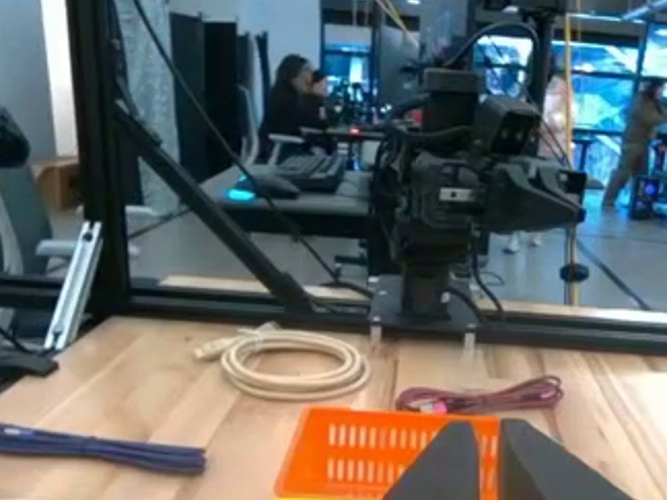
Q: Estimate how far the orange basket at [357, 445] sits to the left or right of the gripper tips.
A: Left 6.0 centimetres
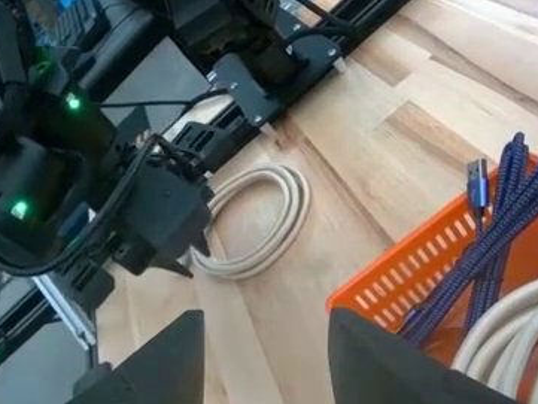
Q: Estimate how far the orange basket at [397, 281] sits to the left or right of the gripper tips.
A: Right 10.1 centimetres
